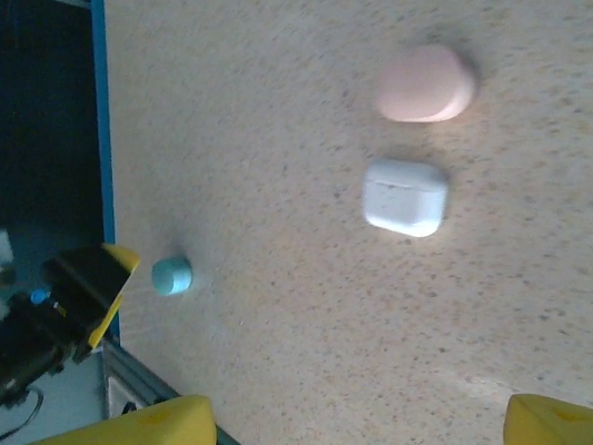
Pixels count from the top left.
Query: Which side of the gripper jaws is the pink case near (424, 83) on in the image, right or left?
Result: Right
Query: Which side is the blue case near (173, 275) on compared to the pink case near (424, 83) in the image, right or left?
Result: Left
Query: Say right or left: where are the gripper jaws relative to the white case near (405, 198) in the photo?
Result: Left
Query: Which way does the blue case near (173, 275) need to move relative to the camera to reach the pink case near (424, 83), farther or closer?
Result: Closer
